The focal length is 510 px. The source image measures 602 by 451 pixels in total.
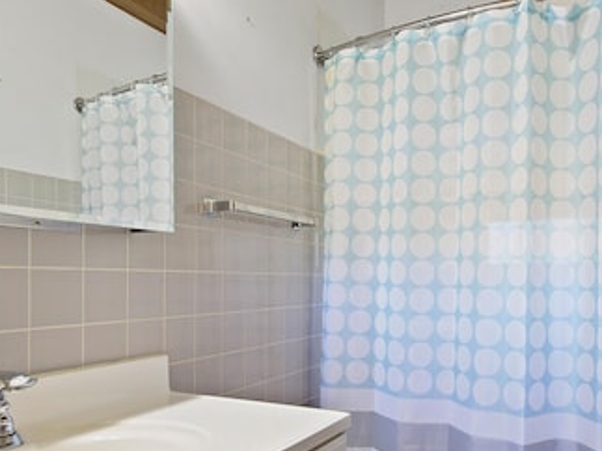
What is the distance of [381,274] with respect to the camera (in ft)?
5.31

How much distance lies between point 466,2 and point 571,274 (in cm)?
135

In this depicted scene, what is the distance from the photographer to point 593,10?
1.39 m

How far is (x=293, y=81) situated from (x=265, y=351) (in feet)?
2.87

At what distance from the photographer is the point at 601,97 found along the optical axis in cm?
134

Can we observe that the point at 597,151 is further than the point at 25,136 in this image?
Yes

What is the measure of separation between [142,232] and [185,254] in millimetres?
138

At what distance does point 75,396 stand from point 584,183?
1322 mm

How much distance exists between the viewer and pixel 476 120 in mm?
1480

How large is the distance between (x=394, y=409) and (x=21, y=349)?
3.53 feet

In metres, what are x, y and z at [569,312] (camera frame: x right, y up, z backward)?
(0.75, -0.24, -1.33)

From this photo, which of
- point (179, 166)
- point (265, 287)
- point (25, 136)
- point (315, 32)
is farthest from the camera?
point (315, 32)

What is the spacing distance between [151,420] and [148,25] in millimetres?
836

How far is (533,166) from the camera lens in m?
1.38

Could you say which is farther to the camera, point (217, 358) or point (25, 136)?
point (217, 358)

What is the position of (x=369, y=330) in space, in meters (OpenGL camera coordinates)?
(0.23, -0.36, -1.64)

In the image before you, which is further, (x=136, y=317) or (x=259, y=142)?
(x=259, y=142)

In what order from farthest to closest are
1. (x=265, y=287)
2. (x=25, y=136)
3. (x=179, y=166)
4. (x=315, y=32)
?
(x=315, y=32) → (x=265, y=287) → (x=179, y=166) → (x=25, y=136)

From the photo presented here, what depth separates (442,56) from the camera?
1580 millimetres

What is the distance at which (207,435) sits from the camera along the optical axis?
827 mm

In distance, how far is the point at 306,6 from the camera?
5.94 feet

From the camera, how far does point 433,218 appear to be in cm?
156

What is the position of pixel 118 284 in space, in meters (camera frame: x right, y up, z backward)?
(-0.37, -0.13, -1.08)
